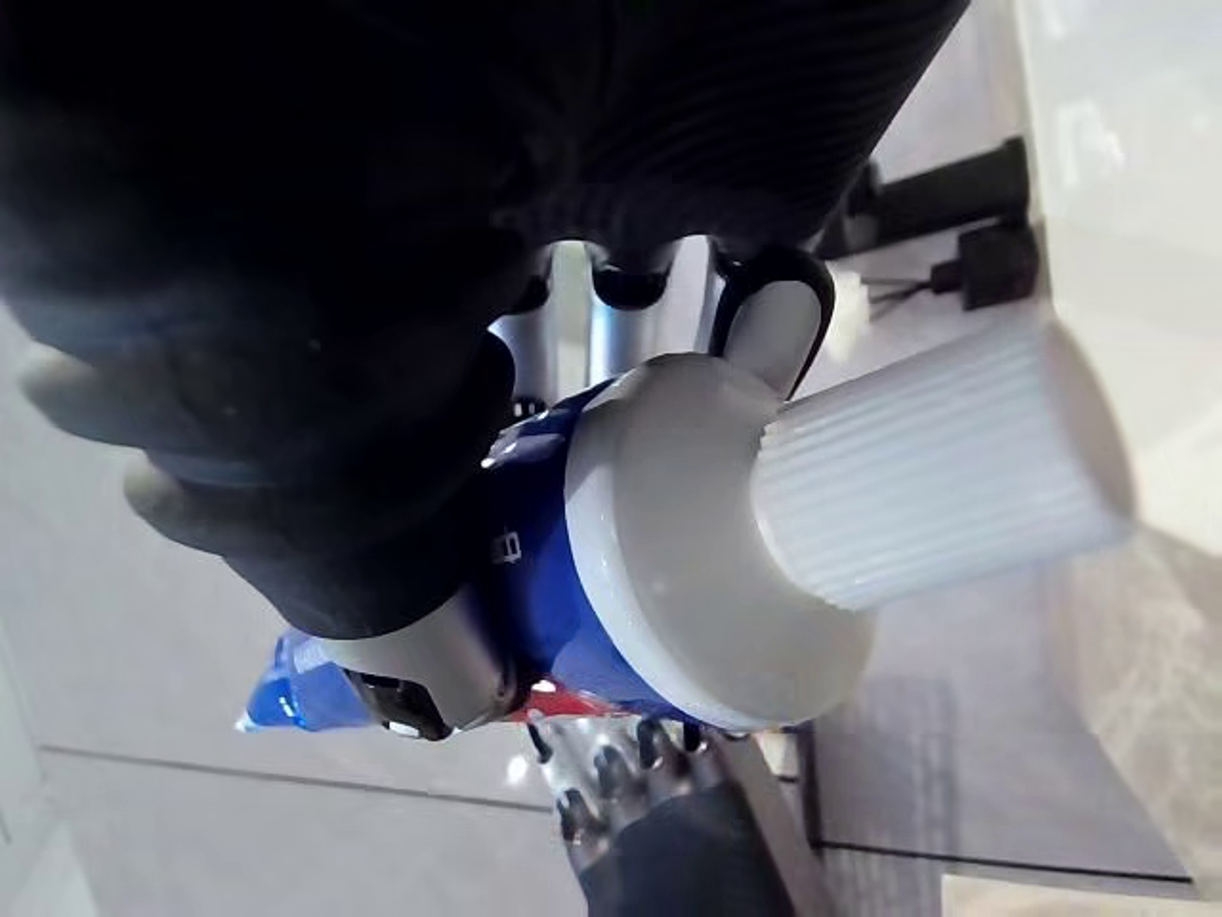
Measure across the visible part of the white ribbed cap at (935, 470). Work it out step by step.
Real span ≈ 2.6 cm
Edge pixels: (900, 364), (971, 578)
Span in the image = √((971 - 900)² + (578 - 364)²) = 225 px
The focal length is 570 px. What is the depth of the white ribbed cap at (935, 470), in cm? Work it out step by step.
Distance = focal length × real span / span in the image = 570 × 2.6 / 225 = 6.6 cm
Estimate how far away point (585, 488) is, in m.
0.08
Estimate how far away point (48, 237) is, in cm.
3.9
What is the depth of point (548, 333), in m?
0.13
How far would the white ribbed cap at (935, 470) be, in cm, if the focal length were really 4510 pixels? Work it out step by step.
Distance = focal length × real span / span in the image = 4510 × 2.6 / 225 = 52.1 cm
